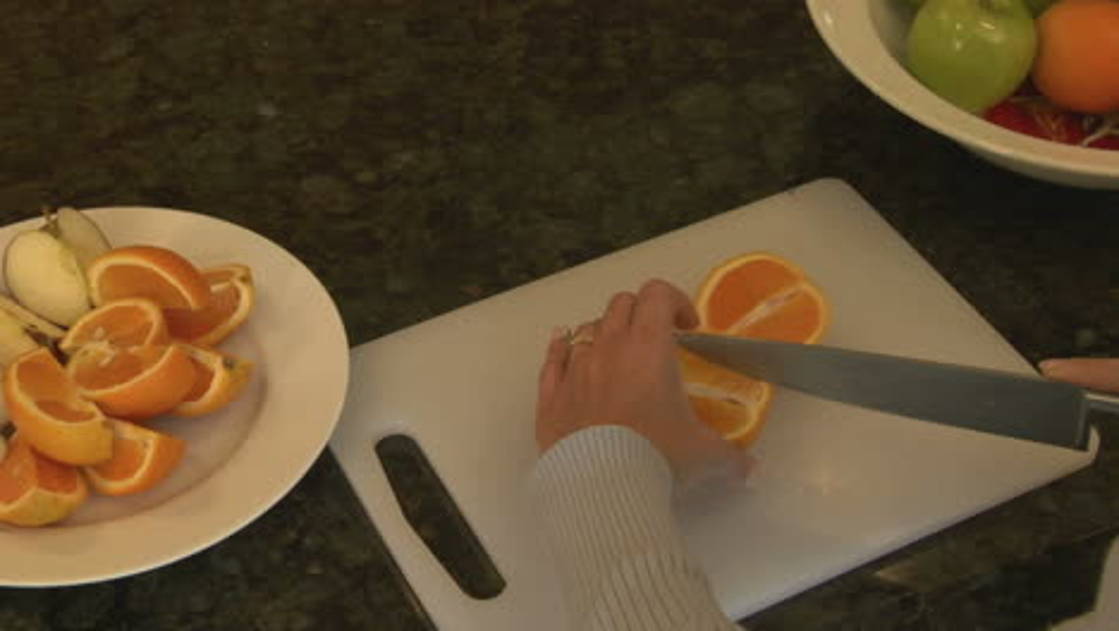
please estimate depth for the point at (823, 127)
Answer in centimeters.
107.6
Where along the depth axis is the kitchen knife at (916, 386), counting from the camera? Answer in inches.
32.0
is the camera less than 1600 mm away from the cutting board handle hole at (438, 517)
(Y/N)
Y
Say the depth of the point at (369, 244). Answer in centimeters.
99.9
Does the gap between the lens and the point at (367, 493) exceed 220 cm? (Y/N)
N
